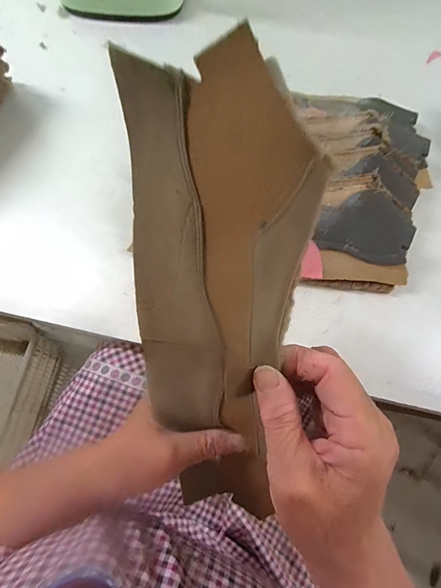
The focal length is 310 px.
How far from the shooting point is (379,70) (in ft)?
2.361

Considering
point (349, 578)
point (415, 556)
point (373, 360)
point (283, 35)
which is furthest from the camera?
point (415, 556)

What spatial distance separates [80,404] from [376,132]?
51.5cm

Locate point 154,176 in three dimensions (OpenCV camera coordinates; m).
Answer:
(-0.040, -0.070, 0.188)

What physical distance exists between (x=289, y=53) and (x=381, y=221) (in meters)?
0.565

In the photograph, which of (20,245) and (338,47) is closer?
(20,245)

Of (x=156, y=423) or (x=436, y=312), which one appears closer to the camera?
(x=156, y=423)

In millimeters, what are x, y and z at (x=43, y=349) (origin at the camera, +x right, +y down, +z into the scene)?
(-537, 169, 952)

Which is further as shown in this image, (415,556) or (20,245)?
(415,556)

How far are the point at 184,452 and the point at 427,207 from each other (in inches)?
18.64

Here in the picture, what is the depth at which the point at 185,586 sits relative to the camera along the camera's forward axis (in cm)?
22.7

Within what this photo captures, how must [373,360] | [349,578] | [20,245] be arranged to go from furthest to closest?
[20,245]
[373,360]
[349,578]

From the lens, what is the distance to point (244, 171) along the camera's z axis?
0.167m

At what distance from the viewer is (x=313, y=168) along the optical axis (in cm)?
14.9

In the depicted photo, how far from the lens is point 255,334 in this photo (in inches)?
7.11

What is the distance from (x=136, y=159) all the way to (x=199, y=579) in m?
0.302

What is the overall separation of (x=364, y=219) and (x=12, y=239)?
0.532m

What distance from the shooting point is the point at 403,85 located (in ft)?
2.345

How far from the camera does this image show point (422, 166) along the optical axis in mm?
449

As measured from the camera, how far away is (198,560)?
25.1 cm

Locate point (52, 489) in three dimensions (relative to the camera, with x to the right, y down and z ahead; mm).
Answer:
(-135, 156, 250)

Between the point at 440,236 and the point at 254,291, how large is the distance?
0.410 meters

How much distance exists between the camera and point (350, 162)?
0.414 metres
